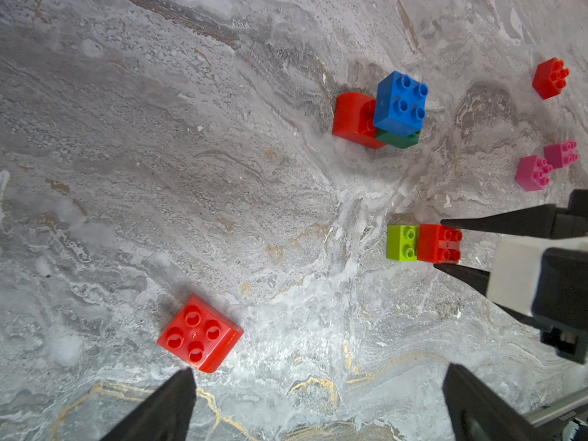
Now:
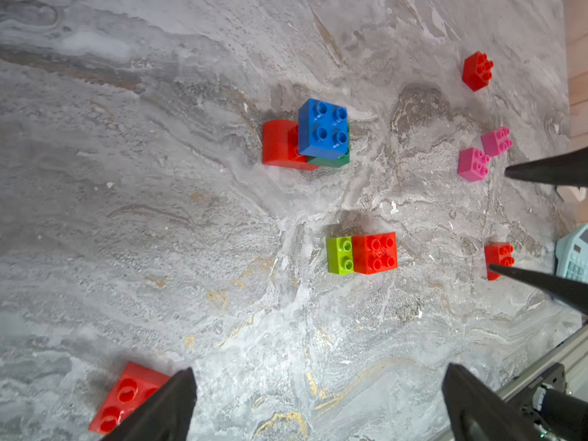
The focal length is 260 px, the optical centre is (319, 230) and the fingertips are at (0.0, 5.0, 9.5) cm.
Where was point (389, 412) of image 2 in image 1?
[415, 405]
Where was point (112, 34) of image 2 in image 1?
out of view
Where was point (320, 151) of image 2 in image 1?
[396, 123]
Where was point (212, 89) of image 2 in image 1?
[297, 56]
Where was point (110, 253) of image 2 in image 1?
[191, 190]
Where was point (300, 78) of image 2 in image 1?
[377, 58]
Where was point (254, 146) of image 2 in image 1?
[326, 116]
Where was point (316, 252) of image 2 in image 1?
[369, 230]
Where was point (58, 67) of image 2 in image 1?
[174, 15]
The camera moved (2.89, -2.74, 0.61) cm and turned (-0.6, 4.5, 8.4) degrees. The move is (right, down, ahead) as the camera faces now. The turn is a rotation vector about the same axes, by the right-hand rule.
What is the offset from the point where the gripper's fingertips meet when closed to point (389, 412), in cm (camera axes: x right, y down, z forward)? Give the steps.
In image 1: (415, 405)
Lens distortion: small
Without the rotation = (415, 405) rotated by (0.6, -4.5, -8.4) degrees = (415, 382)
Parallax in y = 382 - 412 = -30 px
Pixels from centre = 382 - 230 = 152 px
Depth = (focal length * move down - pixels from centre * move ahead) / parallax = (260 * (-2.74) - 152 * 0.61) / (-30) = (-712.4 - 92.72) / (-30) = -805.12 / (-30) = 26.8 cm
Right of the camera ~ 7.2 cm
Down from the camera ~ 17.6 cm
From the fingertips = (right, down, depth) - fingertips = (7.2, 17.6, 26.8) - (0.0, 5.0, 9.5) = (7.2, 12.6, 17.3) cm
Between the fingers? no
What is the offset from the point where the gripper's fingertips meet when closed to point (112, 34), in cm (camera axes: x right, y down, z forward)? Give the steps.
In image 1: out of view, so can't triangulate
Depth ~ 17.1 cm
Right of the camera ~ -13.7 cm
Down from the camera ~ -12.1 cm
From the fingertips = (right, down, depth) - fingertips = (-13.7, -12.1, 17.1) - (0.0, 5.0, 9.5) = (-13.7, -17.1, 7.6) cm
Between the fingers? no
